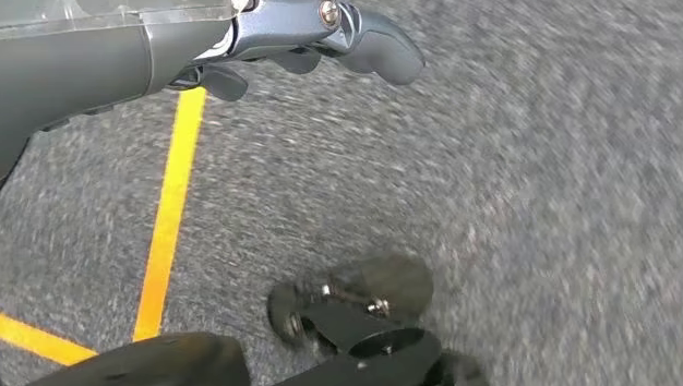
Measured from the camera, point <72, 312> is 74.2 centimetres away.
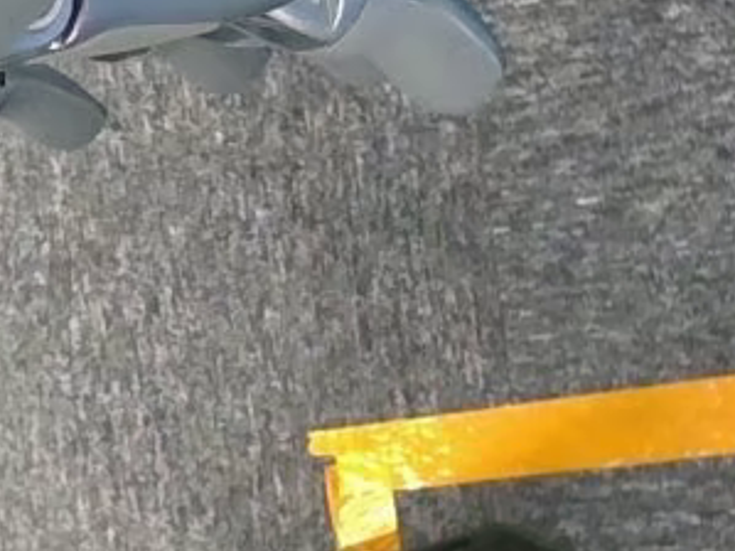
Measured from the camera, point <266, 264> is 64.8 centimetres away.
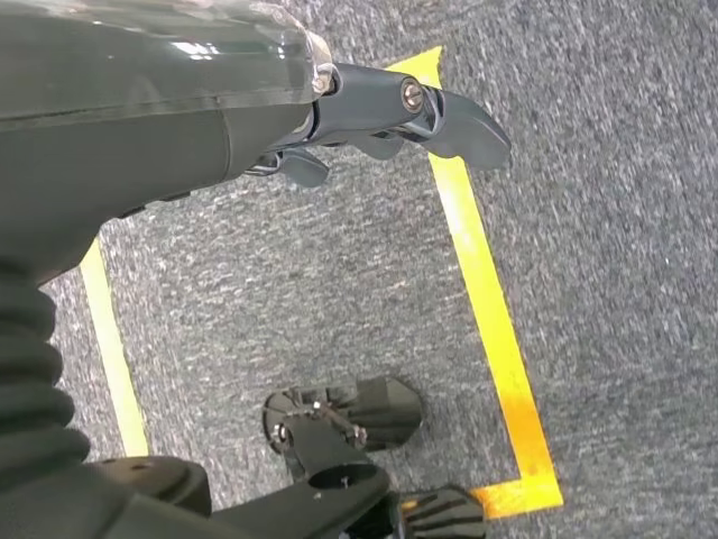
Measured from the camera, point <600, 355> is 57.7 centimetres away.
